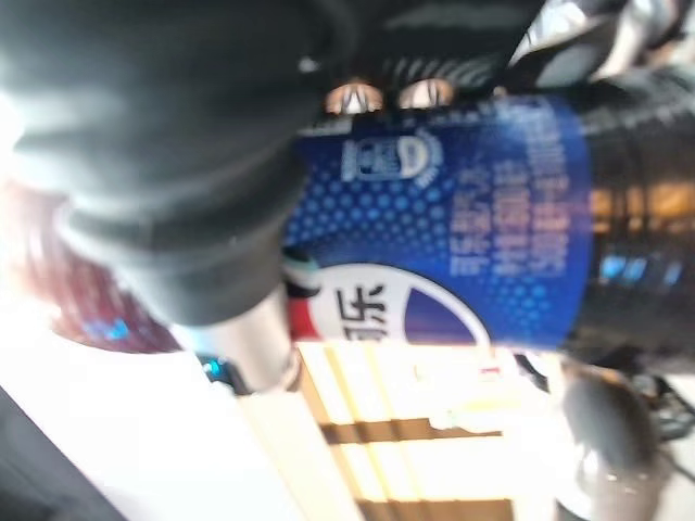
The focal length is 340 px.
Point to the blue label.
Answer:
[478, 217]

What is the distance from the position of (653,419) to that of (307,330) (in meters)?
0.13

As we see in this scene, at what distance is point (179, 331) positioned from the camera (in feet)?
0.20

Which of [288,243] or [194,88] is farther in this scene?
[288,243]

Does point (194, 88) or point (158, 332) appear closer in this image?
point (194, 88)

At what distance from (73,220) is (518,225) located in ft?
0.21

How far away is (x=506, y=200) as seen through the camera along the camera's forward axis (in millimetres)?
53

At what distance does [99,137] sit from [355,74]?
0.148 ft

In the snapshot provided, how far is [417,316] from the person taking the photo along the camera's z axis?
61 mm

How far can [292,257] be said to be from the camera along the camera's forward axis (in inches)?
2.40

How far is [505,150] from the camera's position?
54 millimetres

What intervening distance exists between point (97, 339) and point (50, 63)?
0.199 feet

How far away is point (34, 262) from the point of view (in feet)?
0.23

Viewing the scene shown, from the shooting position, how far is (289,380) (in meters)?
0.08

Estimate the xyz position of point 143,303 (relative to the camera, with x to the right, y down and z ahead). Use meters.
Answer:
(-0.034, 0.005, 0.062)

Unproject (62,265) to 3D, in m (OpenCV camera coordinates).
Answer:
(-0.053, -0.002, 0.068)

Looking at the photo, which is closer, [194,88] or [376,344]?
[194,88]

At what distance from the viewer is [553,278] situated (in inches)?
2.18
